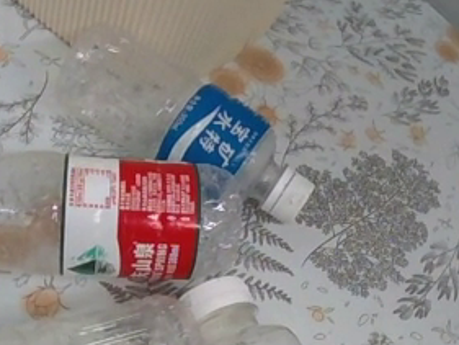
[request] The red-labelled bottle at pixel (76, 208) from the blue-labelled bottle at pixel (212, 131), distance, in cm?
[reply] 9.8 centimetres
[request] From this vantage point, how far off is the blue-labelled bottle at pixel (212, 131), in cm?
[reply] 37.0 centimetres
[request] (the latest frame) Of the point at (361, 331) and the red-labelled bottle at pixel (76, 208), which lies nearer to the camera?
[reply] the red-labelled bottle at pixel (76, 208)
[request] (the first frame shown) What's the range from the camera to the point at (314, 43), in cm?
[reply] 56.2 centimetres
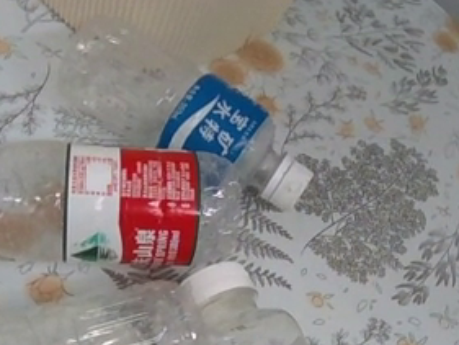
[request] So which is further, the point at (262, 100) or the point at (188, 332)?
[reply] the point at (262, 100)
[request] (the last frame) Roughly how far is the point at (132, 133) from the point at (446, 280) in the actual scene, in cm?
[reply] 23.8 centimetres
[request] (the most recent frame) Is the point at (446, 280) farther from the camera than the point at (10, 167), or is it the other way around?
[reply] the point at (446, 280)
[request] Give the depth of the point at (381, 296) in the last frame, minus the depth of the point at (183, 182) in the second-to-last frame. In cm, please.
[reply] 8.8 centimetres
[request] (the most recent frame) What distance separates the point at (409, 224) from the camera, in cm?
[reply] 46.4 centimetres
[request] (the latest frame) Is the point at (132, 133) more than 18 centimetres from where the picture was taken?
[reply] yes
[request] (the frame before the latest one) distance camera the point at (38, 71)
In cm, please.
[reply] 43.4 centimetres
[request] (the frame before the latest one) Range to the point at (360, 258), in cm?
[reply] 42.7 centimetres
